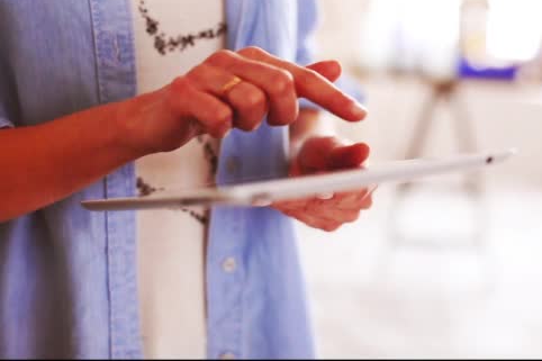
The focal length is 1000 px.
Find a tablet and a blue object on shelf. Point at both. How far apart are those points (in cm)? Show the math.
Tablet: at (304, 183), depth ≈ 54.4 cm
Blue object on shelf: at (486, 71), depth ≈ 423.8 cm
Offset across the image ≈ 75.6 cm
Depth offset = 423.8 − 54.4 = 369.4 cm
Straight-line distance = √(offset across the image² + depth offset²) = √(75.6² + 369.4²) = 377.1 cm
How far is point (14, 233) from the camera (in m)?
0.837
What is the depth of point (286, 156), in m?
0.887
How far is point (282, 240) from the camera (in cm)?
92.6
